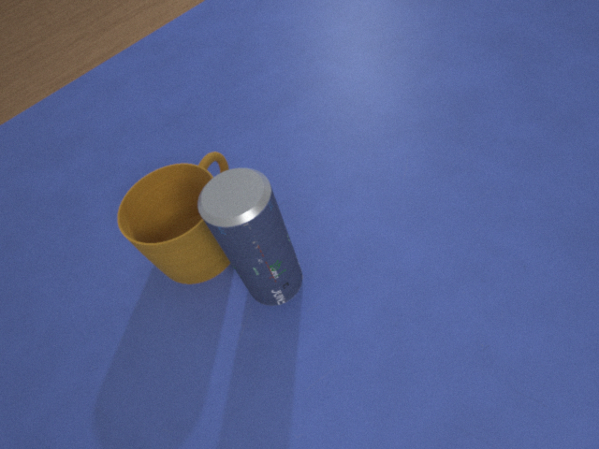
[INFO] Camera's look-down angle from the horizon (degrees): 53°
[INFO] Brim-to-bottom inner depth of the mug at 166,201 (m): 0.076m
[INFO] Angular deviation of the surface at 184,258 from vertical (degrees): 2°
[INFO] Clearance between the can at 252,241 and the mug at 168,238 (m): 0.025m
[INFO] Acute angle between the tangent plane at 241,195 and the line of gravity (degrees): 90°
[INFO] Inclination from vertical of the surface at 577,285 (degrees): 90°
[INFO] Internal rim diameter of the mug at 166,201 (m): 0.091m
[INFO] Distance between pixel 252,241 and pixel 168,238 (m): 0.190m
